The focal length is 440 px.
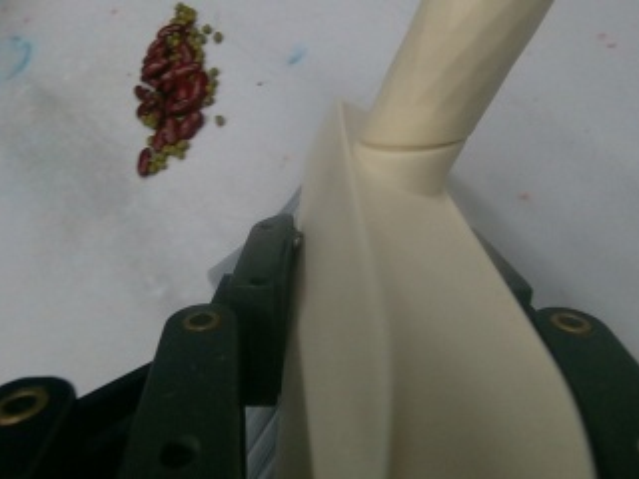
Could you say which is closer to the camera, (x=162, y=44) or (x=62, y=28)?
(x=162, y=44)

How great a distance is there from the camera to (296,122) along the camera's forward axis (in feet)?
0.671

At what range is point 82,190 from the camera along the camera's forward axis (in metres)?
0.222

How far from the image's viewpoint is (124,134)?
0.753ft

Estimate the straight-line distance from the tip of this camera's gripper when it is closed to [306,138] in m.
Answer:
0.104

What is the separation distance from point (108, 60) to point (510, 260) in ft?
0.803

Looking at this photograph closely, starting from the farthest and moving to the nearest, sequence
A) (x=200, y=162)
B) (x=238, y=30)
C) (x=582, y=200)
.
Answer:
(x=238, y=30) > (x=200, y=162) > (x=582, y=200)

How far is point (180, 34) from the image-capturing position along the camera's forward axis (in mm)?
244

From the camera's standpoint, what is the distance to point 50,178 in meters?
0.232

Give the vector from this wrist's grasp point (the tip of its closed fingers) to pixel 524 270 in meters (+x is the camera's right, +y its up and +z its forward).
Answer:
(0.064, -0.005, 0.043)

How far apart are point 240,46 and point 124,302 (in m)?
0.144

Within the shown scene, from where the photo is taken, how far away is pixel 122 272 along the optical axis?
198mm

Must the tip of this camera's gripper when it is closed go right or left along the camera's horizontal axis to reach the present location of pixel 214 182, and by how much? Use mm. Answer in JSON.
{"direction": "left", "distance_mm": 59}

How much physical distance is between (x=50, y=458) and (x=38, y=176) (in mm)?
227

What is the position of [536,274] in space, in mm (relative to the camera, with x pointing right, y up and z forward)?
(77, -12, 153)

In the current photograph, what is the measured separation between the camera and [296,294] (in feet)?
0.278

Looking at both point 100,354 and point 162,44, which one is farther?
point 162,44

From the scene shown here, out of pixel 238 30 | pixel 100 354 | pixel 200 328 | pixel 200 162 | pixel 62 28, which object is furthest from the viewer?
pixel 62 28

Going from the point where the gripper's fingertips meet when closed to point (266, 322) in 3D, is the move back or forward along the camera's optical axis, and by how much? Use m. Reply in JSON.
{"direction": "back", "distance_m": 0.037}

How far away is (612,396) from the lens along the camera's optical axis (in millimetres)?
55

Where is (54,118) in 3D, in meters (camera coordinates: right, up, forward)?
(-0.151, 0.069, 0.248)

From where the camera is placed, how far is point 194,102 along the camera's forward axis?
221 millimetres

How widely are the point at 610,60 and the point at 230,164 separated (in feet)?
0.553

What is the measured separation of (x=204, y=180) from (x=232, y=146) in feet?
0.069

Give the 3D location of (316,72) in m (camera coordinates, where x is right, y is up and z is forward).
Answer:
(-0.001, 0.082, 0.212)

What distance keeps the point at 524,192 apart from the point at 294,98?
113mm
